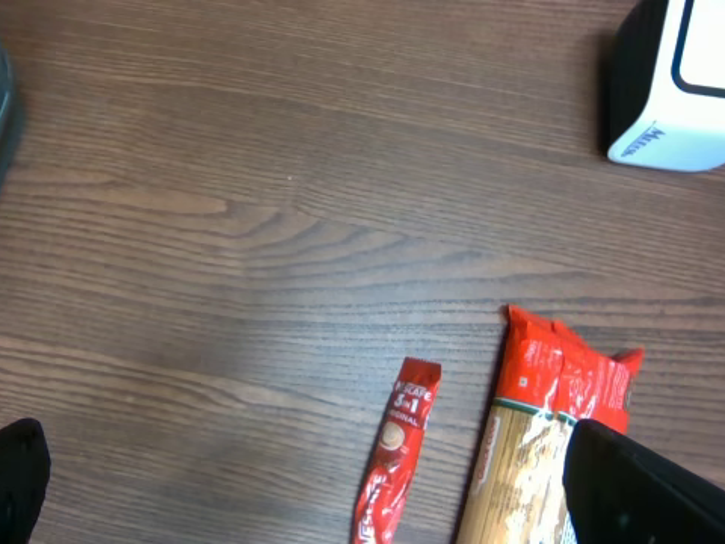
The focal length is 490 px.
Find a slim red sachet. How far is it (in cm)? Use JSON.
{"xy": [379, 506], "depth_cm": 30.5}
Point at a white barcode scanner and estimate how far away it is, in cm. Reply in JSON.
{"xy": [695, 97], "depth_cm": 32.1}
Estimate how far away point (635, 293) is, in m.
0.356
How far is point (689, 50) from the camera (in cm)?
31.9
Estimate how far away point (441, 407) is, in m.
0.331
